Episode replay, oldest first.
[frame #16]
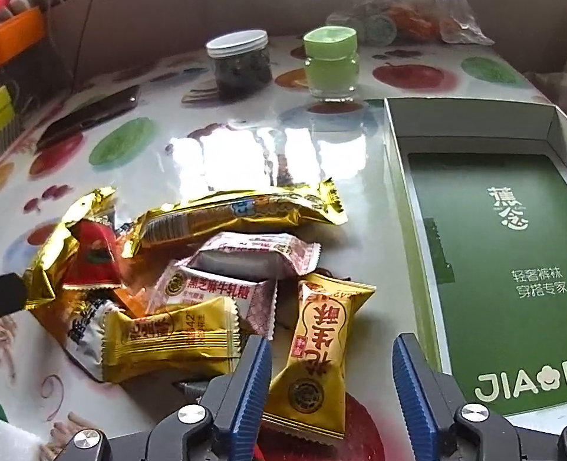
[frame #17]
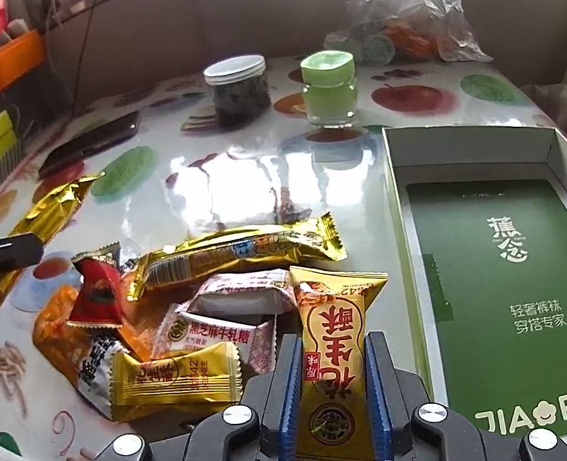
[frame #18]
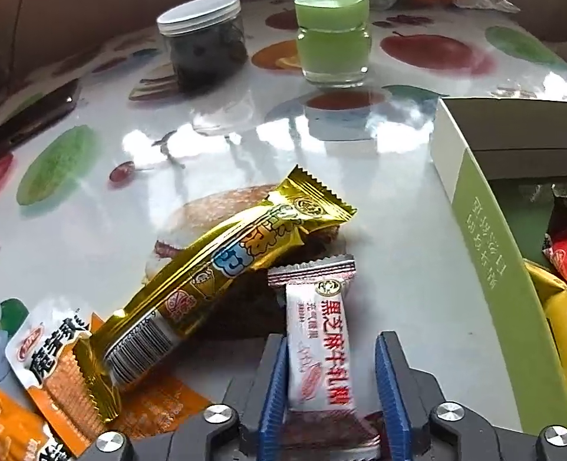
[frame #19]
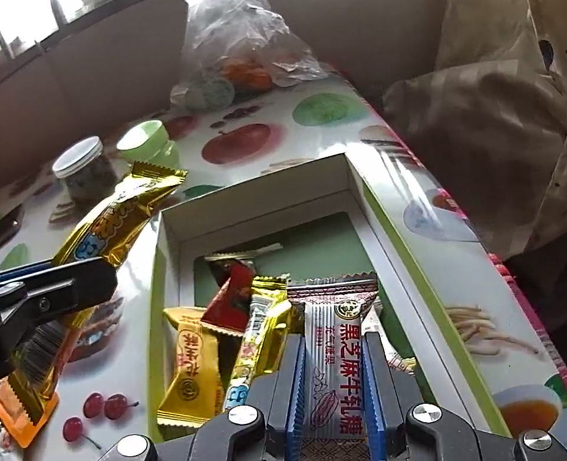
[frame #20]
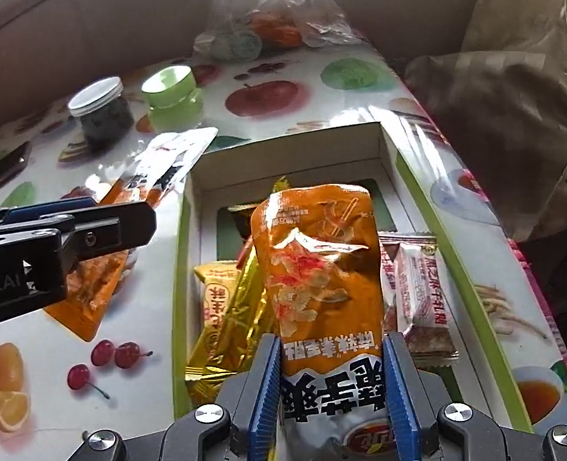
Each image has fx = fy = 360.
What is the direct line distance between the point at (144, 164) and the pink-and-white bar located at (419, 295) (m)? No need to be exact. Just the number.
0.16

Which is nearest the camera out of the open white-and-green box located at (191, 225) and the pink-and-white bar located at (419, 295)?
pink-and-white bar

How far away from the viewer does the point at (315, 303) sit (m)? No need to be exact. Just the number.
0.12

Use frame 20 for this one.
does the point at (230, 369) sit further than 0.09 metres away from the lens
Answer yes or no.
yes

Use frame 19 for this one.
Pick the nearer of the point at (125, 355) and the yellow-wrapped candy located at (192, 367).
yellow-wrapped candy located at (192, 367)

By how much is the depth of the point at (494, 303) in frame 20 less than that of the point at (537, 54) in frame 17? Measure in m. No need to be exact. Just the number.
0.32

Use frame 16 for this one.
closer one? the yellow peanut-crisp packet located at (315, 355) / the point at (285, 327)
yellow peanut-crisp packet located at (315, 355)

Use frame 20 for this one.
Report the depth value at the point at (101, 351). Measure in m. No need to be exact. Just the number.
0.21

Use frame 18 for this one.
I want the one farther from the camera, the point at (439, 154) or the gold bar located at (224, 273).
point at (439, 154)

